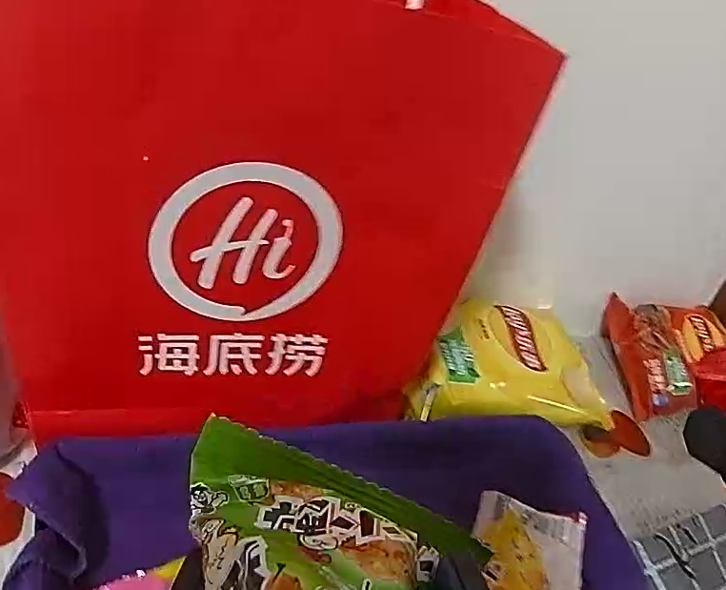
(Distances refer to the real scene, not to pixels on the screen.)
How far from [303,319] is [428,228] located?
75 millimetres

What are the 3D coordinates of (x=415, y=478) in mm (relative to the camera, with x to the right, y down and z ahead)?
(34, 114, 353)

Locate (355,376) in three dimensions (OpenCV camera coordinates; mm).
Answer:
(-4, 45, 321)

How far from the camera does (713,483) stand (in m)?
0.44

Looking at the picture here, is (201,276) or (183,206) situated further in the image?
(201,276)

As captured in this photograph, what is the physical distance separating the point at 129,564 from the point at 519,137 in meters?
0.28

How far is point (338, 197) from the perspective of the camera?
0.25 m

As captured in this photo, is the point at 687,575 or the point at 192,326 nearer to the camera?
the point at 192,326

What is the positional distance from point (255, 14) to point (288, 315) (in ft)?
0.48

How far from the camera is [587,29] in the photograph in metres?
0.35

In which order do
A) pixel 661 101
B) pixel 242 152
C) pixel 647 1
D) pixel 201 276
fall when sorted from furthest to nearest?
1. pixel 661 101
2. pixel 647 1
3. pixel 201 276
4. pixel 242 152

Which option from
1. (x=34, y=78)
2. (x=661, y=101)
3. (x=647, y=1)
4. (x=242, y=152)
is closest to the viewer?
(x=34, y=78)

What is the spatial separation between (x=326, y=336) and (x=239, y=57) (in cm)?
15.0

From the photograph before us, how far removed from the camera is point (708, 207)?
50.3 cm

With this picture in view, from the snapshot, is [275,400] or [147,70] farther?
[275,400]

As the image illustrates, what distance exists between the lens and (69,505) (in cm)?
25.6

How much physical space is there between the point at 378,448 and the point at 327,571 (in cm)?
26.3

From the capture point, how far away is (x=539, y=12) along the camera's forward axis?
1.089 ft

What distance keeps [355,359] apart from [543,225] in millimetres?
225

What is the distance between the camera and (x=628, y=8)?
1.123 feet

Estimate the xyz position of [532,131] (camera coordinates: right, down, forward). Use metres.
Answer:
(0.073, -0.074, 0.242)

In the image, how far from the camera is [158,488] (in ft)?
0.98

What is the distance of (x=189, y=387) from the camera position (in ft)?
0.96
